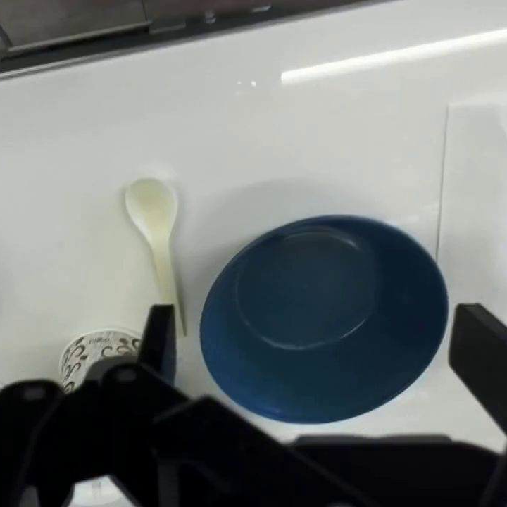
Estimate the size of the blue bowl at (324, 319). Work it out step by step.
Actual span ≈ 17.3 cm
Edge pixels: (202, 349), (445, 288)
Span in the image = √((445 − 202)² + (349 − 288)²) = 251 px
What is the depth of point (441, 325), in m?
0.366
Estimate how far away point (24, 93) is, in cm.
34.0
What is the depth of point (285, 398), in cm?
40.9
